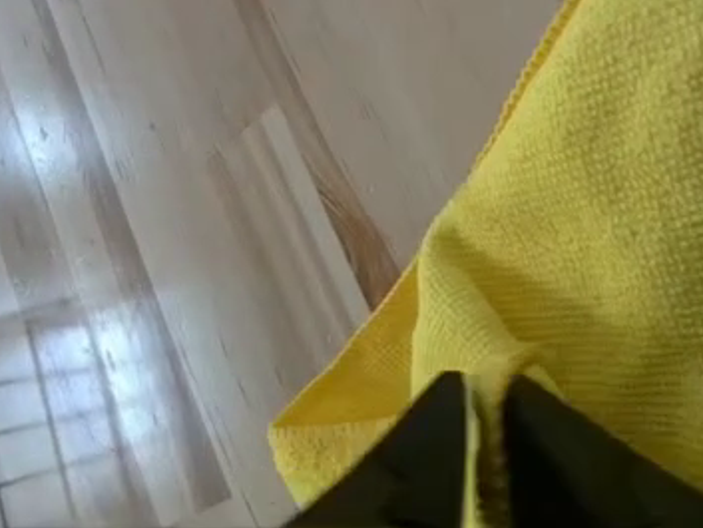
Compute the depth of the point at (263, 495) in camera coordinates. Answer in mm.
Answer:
It's roughly 231 mm from the lens.
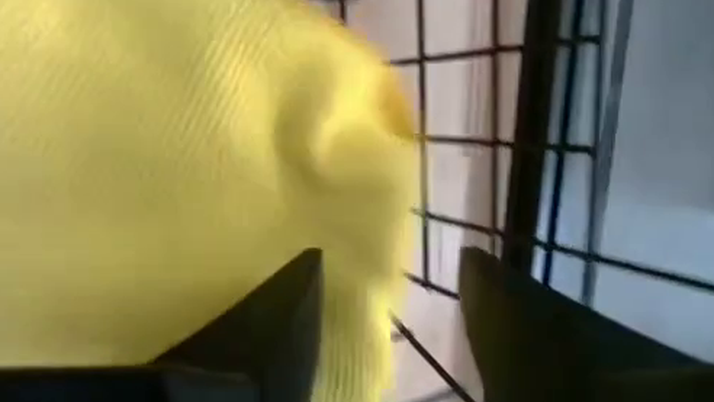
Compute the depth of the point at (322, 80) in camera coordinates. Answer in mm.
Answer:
It's roughly 115 mm from the lens.
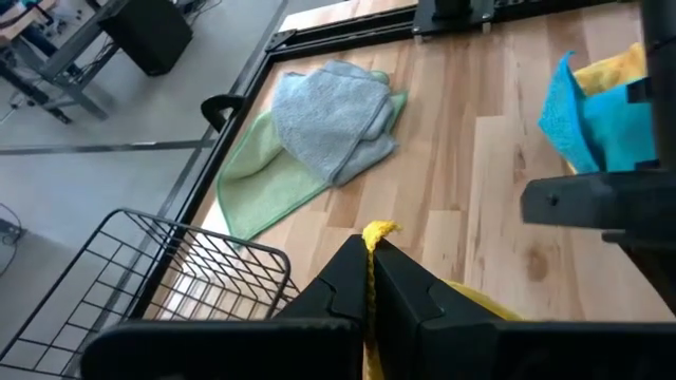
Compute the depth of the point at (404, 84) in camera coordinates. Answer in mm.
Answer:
It's roughly 544 mm from the lens.
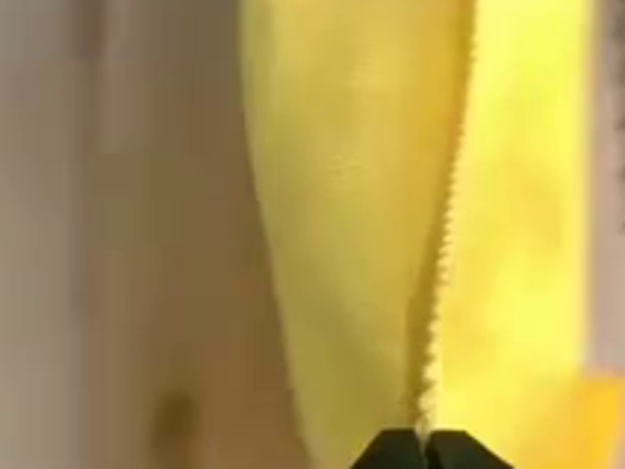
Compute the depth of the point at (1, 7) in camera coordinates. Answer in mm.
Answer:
It's roughly 365 mm from the lens.
